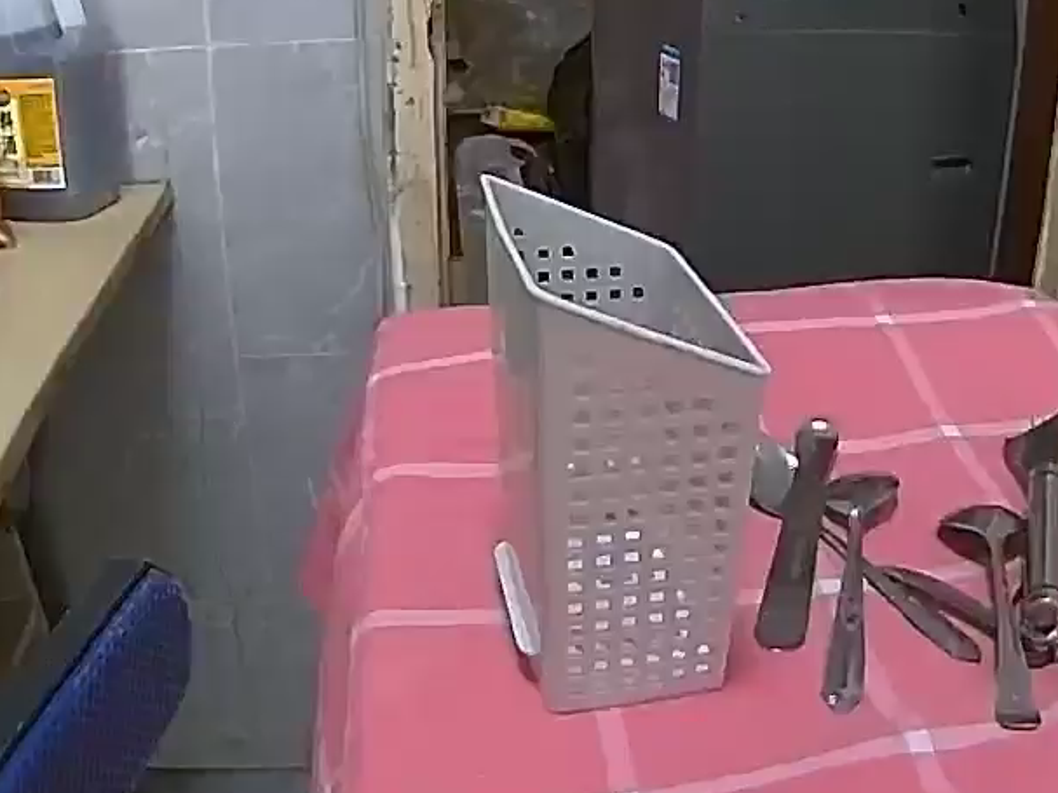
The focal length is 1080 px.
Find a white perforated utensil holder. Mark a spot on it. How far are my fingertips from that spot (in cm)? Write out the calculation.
Where the fingertips would meet: pixel (633, 540), depth ≈ 13.1 cm
White perforated utensil holder: pixel (628, 382), depth ≈ 32.1 cm
Forward = object depth − fingertip depth = 32.1 − 13.1 = 19.0 cm
Right of the fingertips ≈ -0.2 cm
Down from the fingertips ≈ 0.2 cm
Straight-line distance = √(forward² + right² + down²) = √(19.0² + (-0.2)² + 0.2²) = 19.0 cm
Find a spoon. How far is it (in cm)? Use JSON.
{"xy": [985, 530], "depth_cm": 45.3}
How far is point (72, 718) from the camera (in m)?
0.08
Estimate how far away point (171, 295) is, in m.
0.94
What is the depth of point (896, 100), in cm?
144.8
